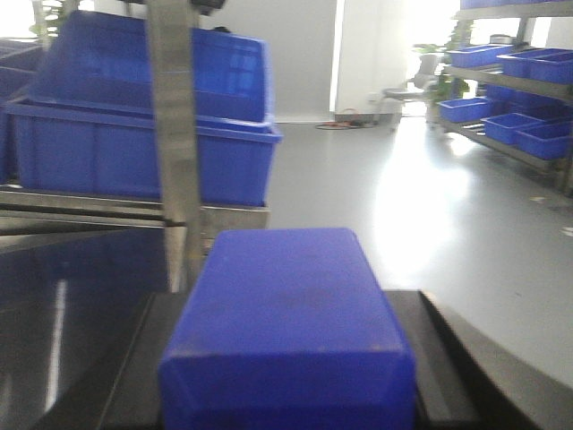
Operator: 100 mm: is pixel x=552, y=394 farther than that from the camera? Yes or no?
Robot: no
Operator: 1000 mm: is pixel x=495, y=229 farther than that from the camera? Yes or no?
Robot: yes
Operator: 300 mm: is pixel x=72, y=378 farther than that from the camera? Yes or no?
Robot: yes
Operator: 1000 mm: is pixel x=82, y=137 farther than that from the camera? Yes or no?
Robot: no
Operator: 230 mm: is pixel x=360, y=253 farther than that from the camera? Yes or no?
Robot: no
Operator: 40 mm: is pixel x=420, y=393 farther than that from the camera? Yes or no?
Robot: yes
